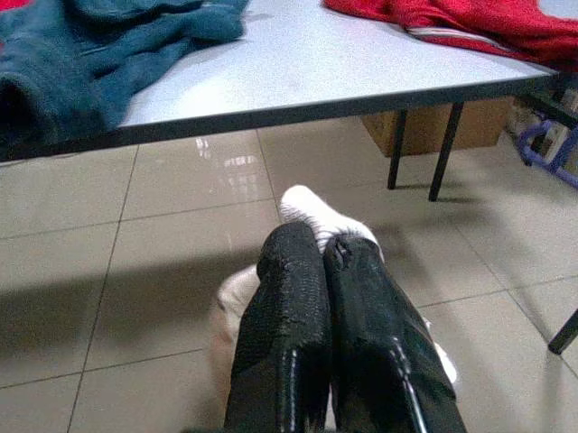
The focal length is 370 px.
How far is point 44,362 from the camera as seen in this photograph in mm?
890

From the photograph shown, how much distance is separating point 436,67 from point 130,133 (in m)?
0.309

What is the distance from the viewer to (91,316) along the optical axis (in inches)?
38.36

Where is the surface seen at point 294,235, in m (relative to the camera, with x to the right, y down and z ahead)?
(0.001, 0.003, 0.082)

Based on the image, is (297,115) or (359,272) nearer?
(359,272)

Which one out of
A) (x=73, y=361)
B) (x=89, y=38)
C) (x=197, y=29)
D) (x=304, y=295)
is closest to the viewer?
(x=304, y=295)

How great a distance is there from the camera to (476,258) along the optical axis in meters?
1.085

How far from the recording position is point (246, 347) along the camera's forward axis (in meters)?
0.061

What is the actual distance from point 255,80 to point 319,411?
1.201 ft

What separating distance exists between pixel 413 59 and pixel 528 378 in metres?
0.806

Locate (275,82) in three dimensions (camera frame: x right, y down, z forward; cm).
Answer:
(-1.6, -14.2, 37.3)

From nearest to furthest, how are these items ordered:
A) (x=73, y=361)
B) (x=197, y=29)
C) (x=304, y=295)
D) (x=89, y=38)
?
(x=304, y=295) < (x=89, y=38) < (x=197, y=29) < (x=73, y=361)

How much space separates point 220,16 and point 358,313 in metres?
0.470

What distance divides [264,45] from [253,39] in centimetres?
3.0

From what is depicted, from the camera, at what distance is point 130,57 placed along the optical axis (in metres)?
0.350

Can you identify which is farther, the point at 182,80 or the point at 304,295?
the point at 182,80

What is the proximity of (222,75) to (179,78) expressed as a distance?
0.152 ft

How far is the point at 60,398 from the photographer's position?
830 mm

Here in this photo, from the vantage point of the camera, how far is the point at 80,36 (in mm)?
327

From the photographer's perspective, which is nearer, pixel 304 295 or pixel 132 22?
pixel 304 295

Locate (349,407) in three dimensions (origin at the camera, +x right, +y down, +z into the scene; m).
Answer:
(0.010, 0.032, 0.063)

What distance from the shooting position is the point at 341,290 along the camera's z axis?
68mm

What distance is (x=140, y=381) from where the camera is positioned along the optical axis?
33.27 inches
